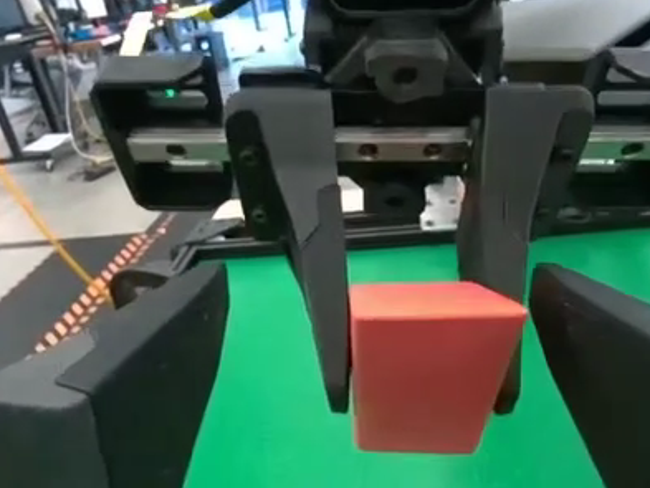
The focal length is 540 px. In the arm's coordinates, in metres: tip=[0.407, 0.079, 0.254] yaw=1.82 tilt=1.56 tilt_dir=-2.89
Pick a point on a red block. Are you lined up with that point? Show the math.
Red block: at (437, 364)
Going straight down, the gripper lands at: (378, 297)
Gap right in the image ≈ 0.009 m
Gap up in the image ≈ -0.010 m
Image right, in the arm's axes = (cos(yaw), sin(yaw)) = (cos(1.82), sin(1.82)) = (-0.247, 0.969)
Image up, in the arm's axes = (-sin(yaw), cos(yaw)) = (-0.969, -0.247)
Move = gap right * image right + gap up * image up = 0.009 * (-0.247, 0.969) + (-0.010) * (-0.969, -0.247) = (0.007, 0.011) m
Target = tip + move = (0.407, 0.079) + (0.007, 0.011) = (0.414, 0.090) m
Distance to move = sqrt(0.007^2 + 0.011^2) = 0.013 m
Lined up (within 0.02 m)? 0.013 < 0.02, so yes
